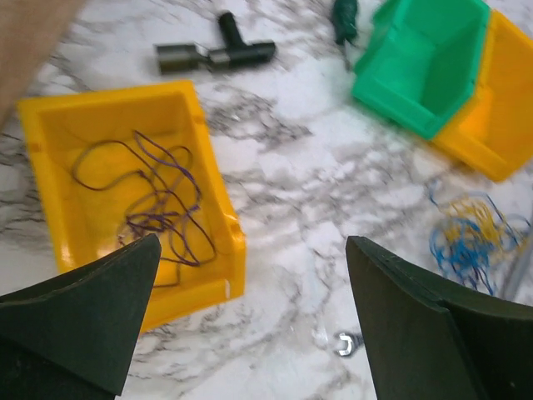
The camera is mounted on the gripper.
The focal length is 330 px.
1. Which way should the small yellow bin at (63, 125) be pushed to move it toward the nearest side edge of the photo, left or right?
left
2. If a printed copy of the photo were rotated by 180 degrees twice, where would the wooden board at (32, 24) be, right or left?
left
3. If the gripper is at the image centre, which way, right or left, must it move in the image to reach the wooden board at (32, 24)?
left
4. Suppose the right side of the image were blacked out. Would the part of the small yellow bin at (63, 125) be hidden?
no
